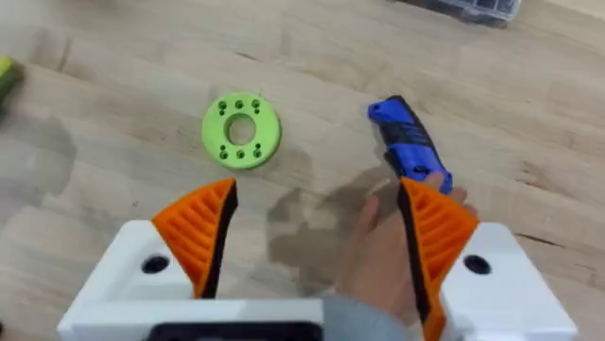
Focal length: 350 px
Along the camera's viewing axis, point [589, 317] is 44.5 centimeters out.
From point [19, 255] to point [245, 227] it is 26.1 centimeters.
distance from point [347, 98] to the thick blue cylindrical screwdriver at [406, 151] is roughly 9.8 centimeters
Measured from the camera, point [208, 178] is 40.2 centimeters away.
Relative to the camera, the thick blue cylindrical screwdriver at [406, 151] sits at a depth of 35.2 centimeters.
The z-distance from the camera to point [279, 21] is 39.0 centimeters.
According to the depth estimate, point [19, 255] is 39.9 centimeters from the camera.
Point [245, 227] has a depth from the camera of 41.0 centimeters.
